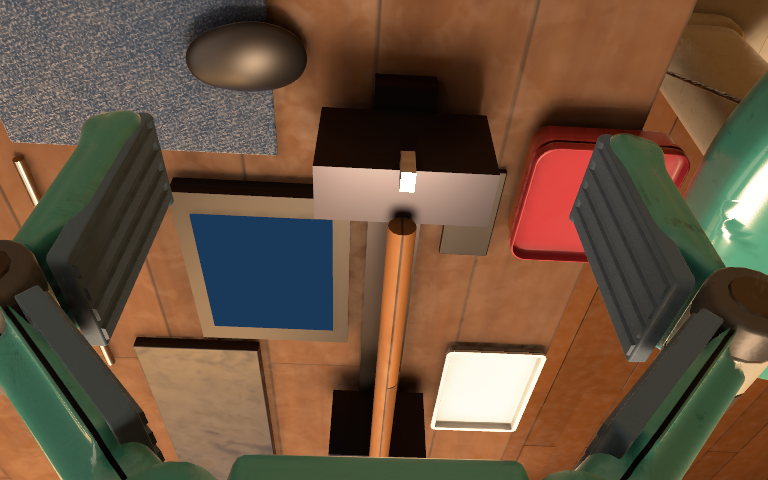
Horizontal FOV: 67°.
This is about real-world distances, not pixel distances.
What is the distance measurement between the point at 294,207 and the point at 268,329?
228 mm

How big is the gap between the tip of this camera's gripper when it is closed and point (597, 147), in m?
0.05

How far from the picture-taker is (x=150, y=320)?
831 millimetres

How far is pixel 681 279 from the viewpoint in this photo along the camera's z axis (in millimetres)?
98

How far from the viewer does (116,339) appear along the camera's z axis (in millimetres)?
862

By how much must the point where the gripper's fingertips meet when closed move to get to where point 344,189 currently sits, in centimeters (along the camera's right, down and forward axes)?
(-3.3, -2.7, 37.5)

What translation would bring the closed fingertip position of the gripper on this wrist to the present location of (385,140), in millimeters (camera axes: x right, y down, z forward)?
(3, -73, 391)

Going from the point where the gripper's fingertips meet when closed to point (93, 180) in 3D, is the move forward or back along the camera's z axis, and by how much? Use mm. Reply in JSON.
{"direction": "back", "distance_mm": 29}

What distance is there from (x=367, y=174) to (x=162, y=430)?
78.0 centimetres

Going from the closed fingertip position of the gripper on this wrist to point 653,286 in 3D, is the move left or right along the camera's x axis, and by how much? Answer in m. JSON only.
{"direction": "right", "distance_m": 0.050}

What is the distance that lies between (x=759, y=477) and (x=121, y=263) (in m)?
3.49

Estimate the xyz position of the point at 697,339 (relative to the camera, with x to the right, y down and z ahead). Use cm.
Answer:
(4.8, 1.5, 8.9)

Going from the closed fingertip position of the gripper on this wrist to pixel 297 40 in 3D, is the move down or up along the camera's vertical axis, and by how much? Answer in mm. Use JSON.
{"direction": "up", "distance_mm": 162}

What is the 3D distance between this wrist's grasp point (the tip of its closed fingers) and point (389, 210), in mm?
392

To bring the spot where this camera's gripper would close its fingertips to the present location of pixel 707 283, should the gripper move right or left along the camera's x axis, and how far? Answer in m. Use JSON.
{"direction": "right", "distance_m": 0.055}

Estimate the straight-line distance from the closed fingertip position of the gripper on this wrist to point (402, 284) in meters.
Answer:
0.42

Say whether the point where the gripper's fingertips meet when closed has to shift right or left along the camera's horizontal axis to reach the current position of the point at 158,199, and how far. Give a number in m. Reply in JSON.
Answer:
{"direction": "left", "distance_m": 0.049}

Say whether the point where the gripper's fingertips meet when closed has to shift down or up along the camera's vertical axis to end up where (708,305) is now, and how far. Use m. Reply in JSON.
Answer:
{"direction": "down", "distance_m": 0.028}

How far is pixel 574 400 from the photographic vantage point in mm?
2357

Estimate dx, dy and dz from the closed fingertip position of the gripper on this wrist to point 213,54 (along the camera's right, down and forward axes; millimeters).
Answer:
(-149, -147, 380)
